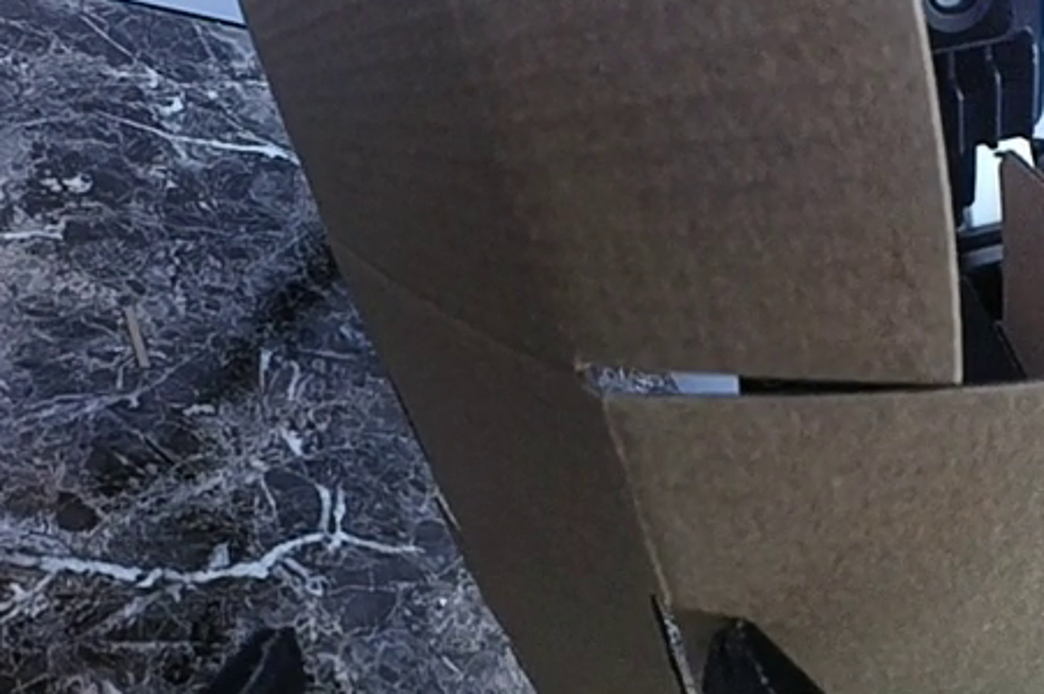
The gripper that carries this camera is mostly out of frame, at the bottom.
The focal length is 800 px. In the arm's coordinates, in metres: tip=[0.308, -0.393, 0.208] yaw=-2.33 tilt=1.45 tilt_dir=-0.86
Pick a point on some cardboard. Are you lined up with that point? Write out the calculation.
Cardboard: at (596, 58)
Spot straight below the gripper: (515, 669)
Gap right in the picture: about -0.041 m (measured parallel to the ground, though from here the point appears right of the landing spot)
Gap up in the picture: about 0.018 m
Picture right, in the arm's axes = (cos(yaw), sin(yaw)) = (cos(-2.33), sin(-2.33)) = (-0.688, -0.725)
Picture up, in the arm's axes = (-sin(yaw), cos(yaw)) = (0.725, -0.688)
Move = gap right * picture right + gap up * picture up = -0.041 * (-0.688, -0.725) + 0.018 * (0.725, -0.688) = (0.041, 0.017) m
Goal = tip + move = (0.308, -0.393) + (0.041, 0.017) = (0.349, -0.376) m
Distance to move = sqrt(0.041^2 + 0.017^2) = 0.044 m
Lined up (within 0.02 m)? 0.044 >= 0.02, so no
